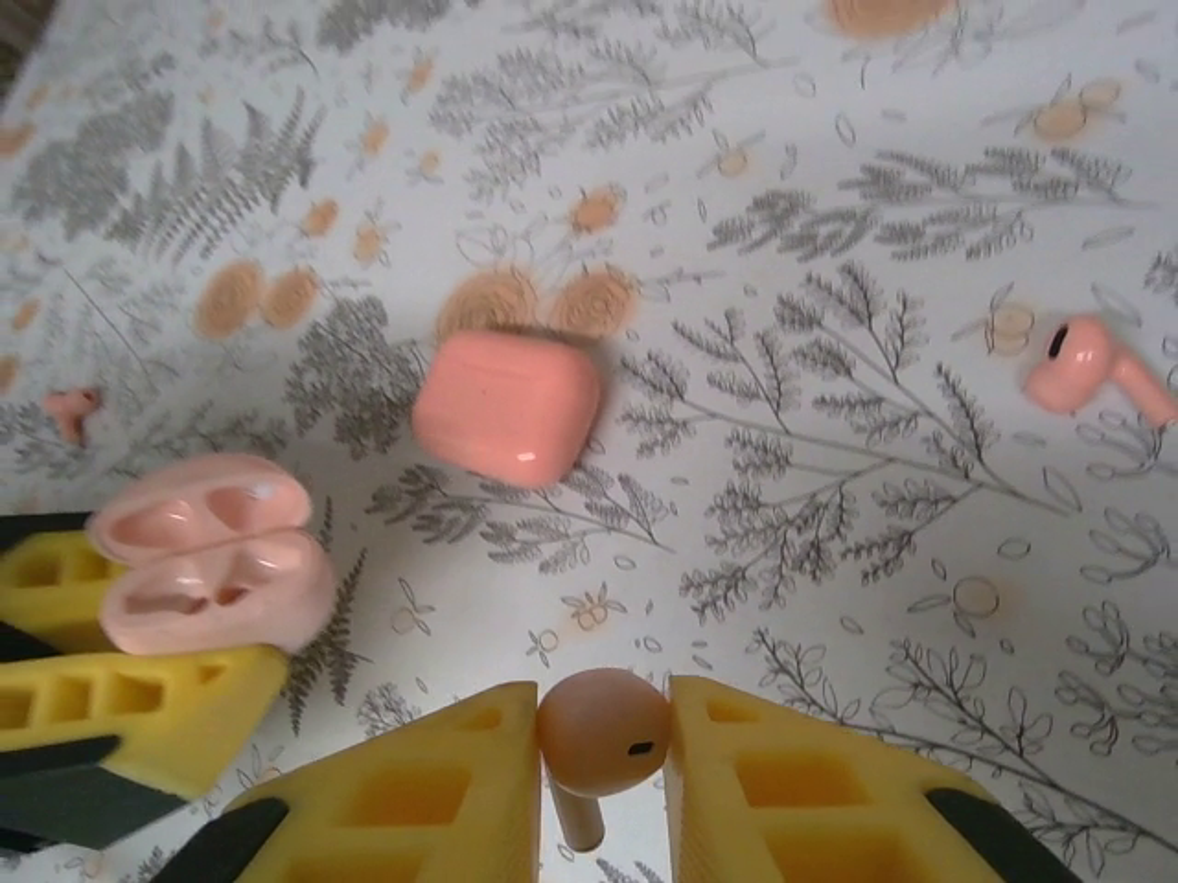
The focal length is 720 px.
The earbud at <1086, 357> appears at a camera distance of 0.155 m.
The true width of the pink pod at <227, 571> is 0.050 m.
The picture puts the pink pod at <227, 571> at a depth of 0.166 m.
